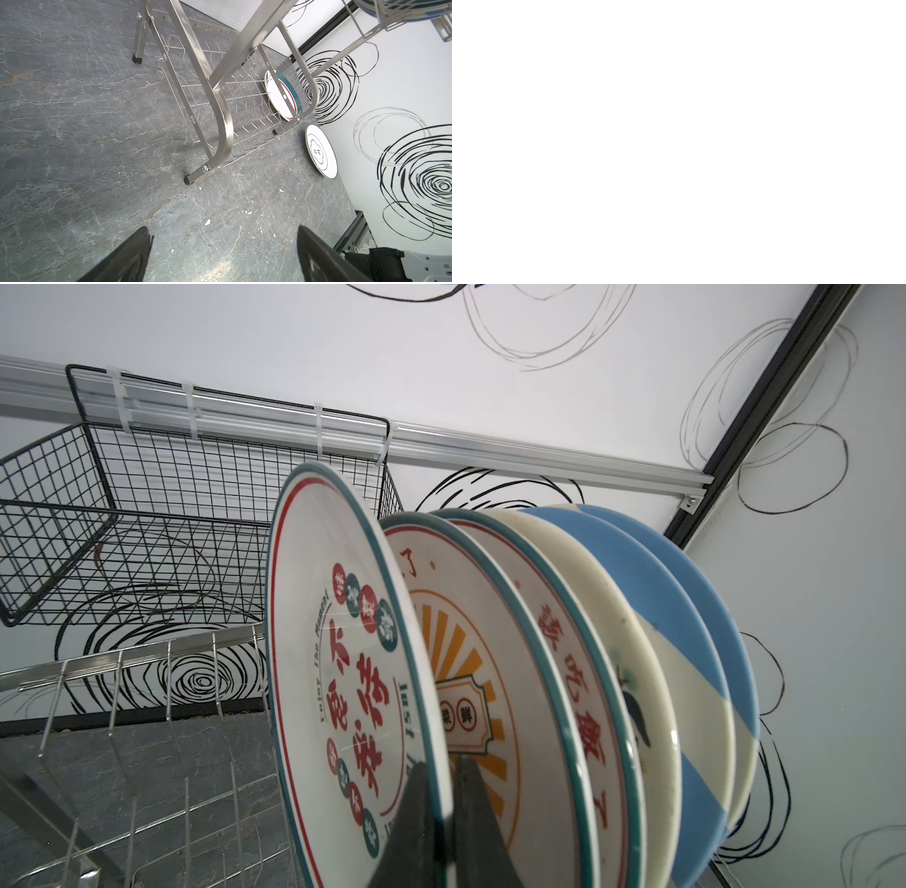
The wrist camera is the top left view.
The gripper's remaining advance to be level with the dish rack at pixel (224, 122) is 9 centimeters.
